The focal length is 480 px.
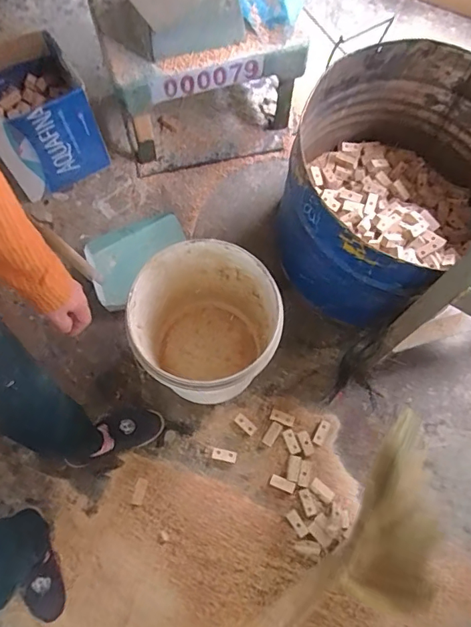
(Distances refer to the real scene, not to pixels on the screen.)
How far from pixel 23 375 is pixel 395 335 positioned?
755mm

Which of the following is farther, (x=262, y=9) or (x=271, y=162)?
(x=271, y=162)

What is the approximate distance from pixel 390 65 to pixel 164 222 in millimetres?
707

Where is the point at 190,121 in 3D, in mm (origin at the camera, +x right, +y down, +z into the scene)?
(-144, -614, 1523)

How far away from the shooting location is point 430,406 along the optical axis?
125.7cm

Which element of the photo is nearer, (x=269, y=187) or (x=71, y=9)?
(x=269, y=187)

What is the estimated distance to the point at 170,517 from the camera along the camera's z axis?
113.6 centimetres

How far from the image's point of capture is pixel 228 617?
108.6 centimetres

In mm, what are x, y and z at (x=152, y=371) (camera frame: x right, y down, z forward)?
(-160, 112, 914)

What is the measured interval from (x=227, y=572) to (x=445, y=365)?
76.6 centimetres

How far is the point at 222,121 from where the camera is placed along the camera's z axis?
1526 millimetres

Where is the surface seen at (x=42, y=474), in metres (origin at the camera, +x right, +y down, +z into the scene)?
(-0.477, 0.400, 1.181)

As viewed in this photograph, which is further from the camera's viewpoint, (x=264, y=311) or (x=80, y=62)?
(x=80, y=62)

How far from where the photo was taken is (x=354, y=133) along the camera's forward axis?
137.8 cm

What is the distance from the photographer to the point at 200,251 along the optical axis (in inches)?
40.40

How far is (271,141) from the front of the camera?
1.50 meters

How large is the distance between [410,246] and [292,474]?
647 mm

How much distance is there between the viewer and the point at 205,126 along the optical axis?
1524mm

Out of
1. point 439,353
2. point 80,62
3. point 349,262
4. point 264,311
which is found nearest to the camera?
point 349,262

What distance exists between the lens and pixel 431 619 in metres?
1.09

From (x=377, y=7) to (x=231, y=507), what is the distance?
171.1 cm

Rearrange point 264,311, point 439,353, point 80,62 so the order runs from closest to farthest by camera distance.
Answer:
point 264,311 → point 439,353 → point 80,62

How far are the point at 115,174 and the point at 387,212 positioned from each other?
0.81 meters
